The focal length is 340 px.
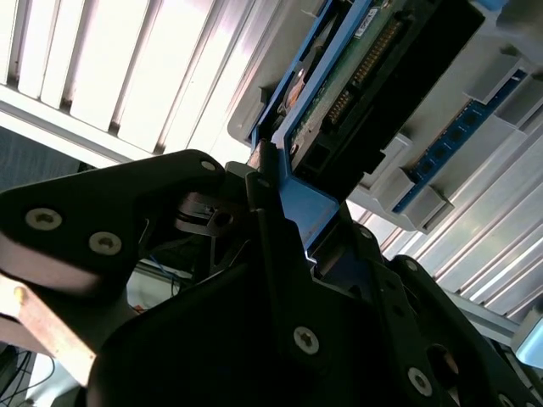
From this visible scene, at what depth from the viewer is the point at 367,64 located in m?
0.105

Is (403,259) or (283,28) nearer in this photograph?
(403,259)

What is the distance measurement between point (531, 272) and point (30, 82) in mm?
516

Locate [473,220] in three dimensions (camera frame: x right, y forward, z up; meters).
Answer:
(0.201, 0.329, -0.018)

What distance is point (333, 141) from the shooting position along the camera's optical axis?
4.50 inches

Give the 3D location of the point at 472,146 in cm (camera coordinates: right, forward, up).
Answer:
(17.2, 28.4, 4.7)

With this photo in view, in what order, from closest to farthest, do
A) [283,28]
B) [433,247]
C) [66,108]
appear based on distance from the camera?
[283,28] → [66,108] → [433,247]

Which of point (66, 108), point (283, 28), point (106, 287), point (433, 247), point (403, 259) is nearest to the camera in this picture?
point (106, 287)

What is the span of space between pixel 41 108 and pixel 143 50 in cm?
10.1

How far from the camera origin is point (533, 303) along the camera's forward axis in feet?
1.286

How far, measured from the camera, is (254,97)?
0.260 meters

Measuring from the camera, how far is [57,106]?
0.269 meters

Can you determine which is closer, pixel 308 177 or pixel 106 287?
pixel 106 287

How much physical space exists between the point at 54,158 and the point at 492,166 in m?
1.328

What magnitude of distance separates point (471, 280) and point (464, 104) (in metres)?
0.208

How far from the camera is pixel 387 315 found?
0.261 ft

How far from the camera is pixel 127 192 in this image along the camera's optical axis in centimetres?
8.3

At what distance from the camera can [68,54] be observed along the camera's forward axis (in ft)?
0.818

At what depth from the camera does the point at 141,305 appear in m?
1.381

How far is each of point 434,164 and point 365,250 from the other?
19.2cm

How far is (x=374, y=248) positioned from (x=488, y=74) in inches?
8.36

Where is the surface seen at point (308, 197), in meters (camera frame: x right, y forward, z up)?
(0.014, 0.122, 0.001)

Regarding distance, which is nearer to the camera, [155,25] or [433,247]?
[155,25]
